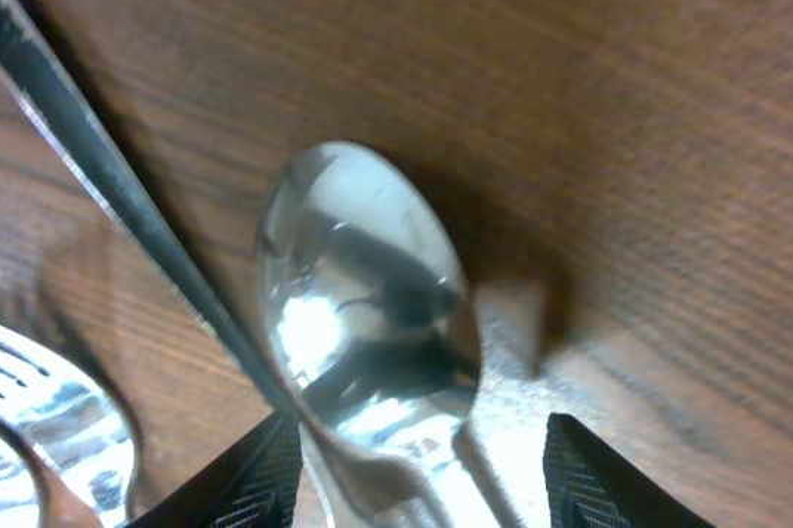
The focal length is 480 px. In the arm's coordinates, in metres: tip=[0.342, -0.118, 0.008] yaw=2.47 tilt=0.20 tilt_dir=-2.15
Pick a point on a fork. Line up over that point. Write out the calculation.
Fork: pixel (12, 377)
Where the gripper would land: (418, 388)
Error right in the picture ≈ -0.096 m
Error up in the picture ≈ 0.002 m
Picture right, in the arm's axes = (cos(yaw), sin(yaw)) = (cos(2.47), sin(2.47)) = (-0.783, 0.622)
Picture up, in the arm's axes = (-sin(yaw), cos(yaw)) = (-0.622, -0.783)
Move = error right * picture right + error up * picture up = -0.096 * (-0.783, 0.622) + 0.002 * (-0.622, -0.783) = (0.074, -0.061) m
Target = tip + move = (0.342, -0.118) + (0.074, -0.061) = (0.416, -0.179) m
Distance to move = sqrt(0.074^2 + (-0.061)^2) = 0.096 m
Lined up before moving (within 0.02 m)? 0.096 >= 0.02, so no
